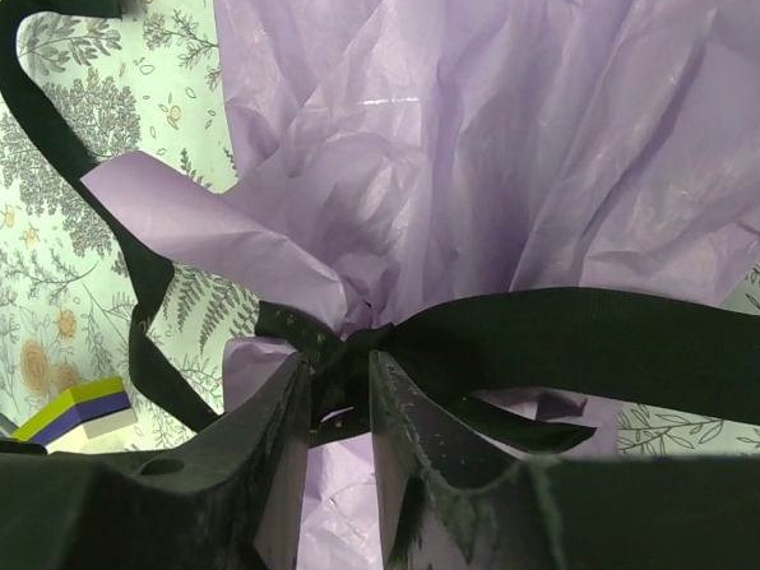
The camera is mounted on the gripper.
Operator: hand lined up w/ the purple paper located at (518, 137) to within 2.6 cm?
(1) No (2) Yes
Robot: 1
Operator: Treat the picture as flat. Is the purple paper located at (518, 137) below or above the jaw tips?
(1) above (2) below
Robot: 1
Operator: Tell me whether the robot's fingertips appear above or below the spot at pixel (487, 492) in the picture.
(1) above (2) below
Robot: 1
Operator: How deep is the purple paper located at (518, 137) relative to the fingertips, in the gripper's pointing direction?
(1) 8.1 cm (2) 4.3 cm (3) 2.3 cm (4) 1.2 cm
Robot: 2
